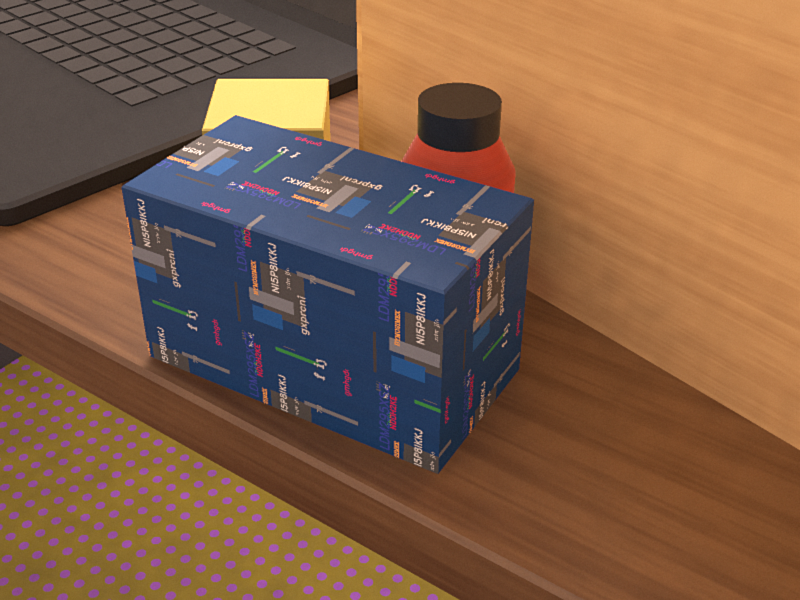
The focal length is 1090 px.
Is it more than 0.2m from the camera to pixel (395, 194)?
Yes.
If I'm looking through this camera, how far away is the box at (333, 283) in m?
Roughly 0.341m from the viewpoint.
Where along the depth axis is pixel (278, 144), counting from the camera in m?
About 0.395m.
pixel (205, 220) vs pixel (351, 550), which is further away
Pixel (351, 550) is the farther one.
